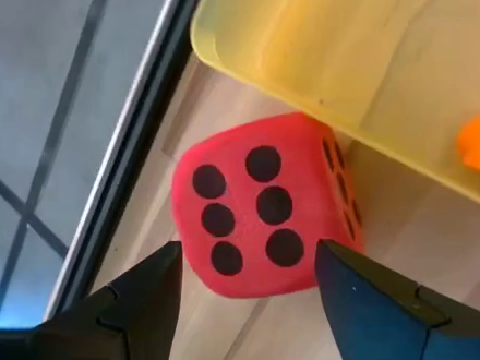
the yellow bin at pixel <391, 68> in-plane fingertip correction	Right 8.7 cm / up 5.3 cm.
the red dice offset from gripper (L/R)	Right 0.9 cm.
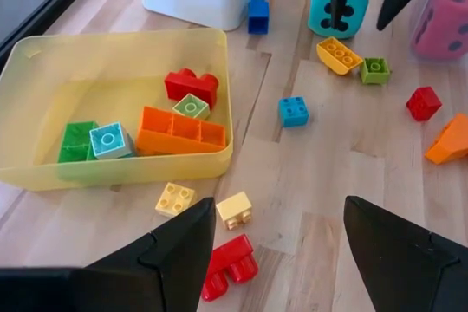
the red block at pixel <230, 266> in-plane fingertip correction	Left 3.6 cm / down 12.8 cm.
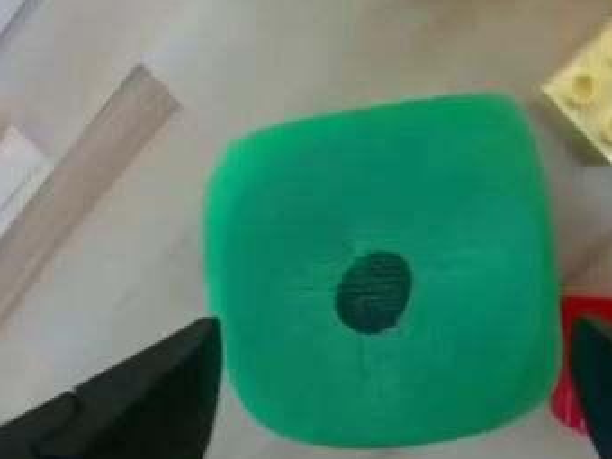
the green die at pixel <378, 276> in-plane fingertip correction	Left 0.3 cm / up 0.4 cm.
